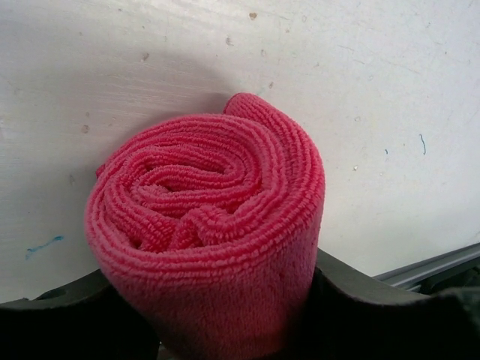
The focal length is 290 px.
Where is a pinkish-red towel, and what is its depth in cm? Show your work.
Pixel: (205, 206)
Edges: (109, 279), (323, 197)
Size in the image = √((323 - 109)² + (279 - 197)²) = 229 px
Actual size ≈ 5.7 cm
Distance from the camera = focal length · actual size / size in the image = 290 · 5.7 / 229 = 7.2 cm
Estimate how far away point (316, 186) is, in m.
0.077
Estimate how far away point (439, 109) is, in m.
0.228
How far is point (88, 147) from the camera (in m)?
0.115
